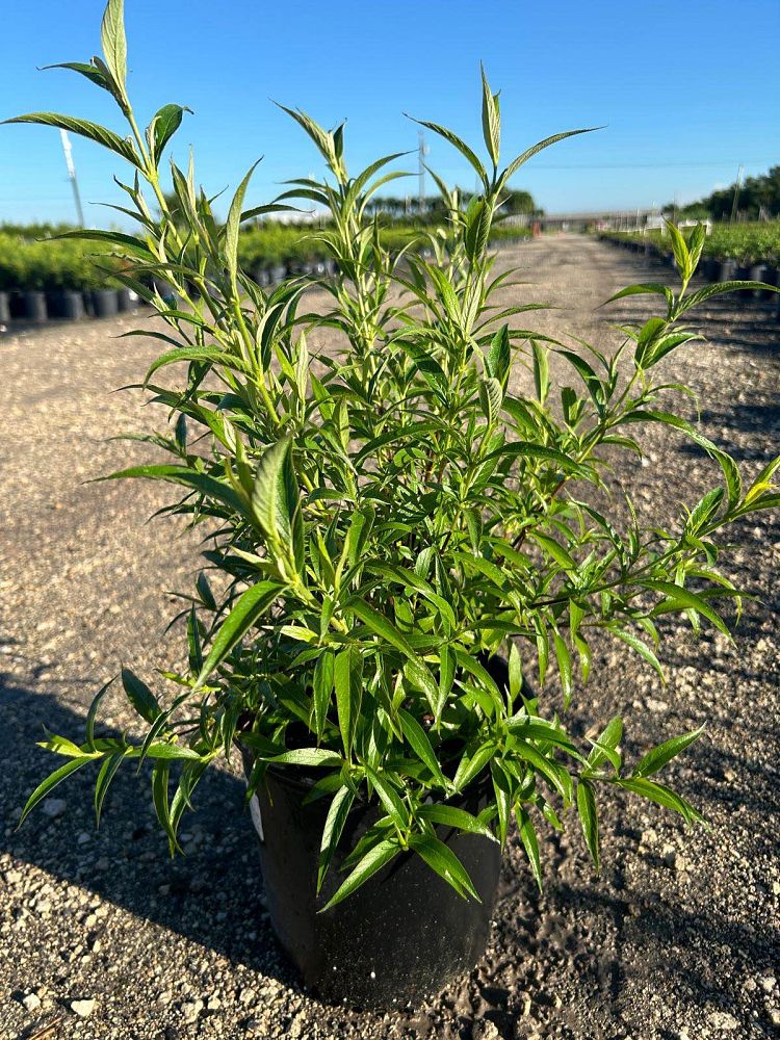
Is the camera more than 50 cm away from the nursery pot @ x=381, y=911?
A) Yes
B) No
A

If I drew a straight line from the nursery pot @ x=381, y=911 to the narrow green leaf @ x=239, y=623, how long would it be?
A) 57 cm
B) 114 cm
A

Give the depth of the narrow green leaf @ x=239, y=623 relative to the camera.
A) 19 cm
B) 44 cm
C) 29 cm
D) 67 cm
D

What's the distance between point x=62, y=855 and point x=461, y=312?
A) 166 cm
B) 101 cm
B

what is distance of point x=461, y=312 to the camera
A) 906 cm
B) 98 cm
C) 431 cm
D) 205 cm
B

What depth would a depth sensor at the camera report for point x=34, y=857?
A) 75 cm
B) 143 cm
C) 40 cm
B

